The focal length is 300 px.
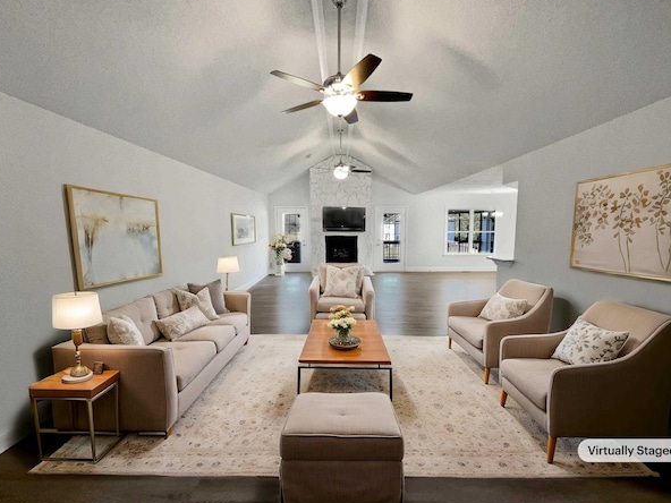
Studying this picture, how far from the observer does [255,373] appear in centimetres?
334

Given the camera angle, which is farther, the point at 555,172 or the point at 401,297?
the point at 401,297

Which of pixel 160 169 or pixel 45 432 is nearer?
pixel 45 432

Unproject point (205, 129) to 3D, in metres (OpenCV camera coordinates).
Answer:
(-1.67, -1.57, 3.98)

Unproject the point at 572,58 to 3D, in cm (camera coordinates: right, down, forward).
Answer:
(172, -140, 214)

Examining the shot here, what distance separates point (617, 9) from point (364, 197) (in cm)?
770

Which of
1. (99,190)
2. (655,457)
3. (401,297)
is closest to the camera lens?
(655,457)

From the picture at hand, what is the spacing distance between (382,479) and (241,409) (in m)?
1.51

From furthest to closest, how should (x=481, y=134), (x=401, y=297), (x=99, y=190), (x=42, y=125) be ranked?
(x=401, y=297)
(x=481, y=134)
(x=99, y=190)
(x=42, y=125)

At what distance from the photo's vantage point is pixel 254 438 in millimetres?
2308

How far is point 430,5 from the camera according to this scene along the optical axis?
7.20ft

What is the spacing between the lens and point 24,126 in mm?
2318

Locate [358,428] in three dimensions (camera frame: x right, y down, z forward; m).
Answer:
(0.13, 1.00, 1.68)

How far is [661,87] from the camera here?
205 cm

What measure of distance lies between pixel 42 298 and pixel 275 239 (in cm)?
714

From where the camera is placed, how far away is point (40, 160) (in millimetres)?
2441

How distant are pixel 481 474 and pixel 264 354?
104 inches

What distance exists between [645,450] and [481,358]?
4.18ft

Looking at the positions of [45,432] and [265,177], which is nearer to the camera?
[45,432]

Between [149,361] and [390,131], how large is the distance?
4860 mm

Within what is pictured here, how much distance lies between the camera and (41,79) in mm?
2217

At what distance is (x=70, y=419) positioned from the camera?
229 cm

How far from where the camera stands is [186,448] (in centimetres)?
223
